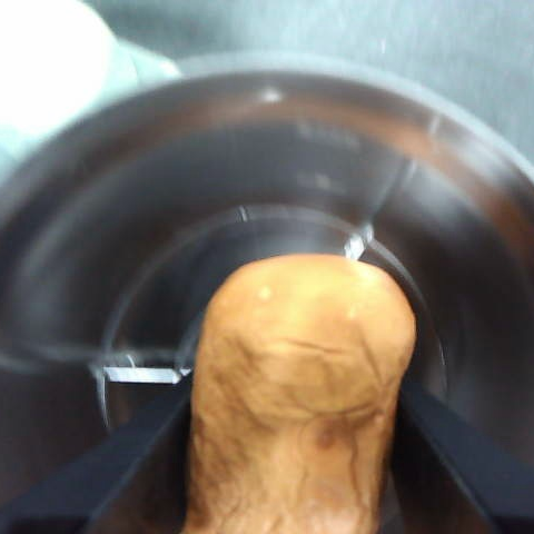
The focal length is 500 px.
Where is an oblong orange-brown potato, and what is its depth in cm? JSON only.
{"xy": [307, 339], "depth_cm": 8.7}
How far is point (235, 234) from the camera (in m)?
0.15
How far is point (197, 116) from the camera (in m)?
0.12
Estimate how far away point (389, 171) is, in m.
0.12
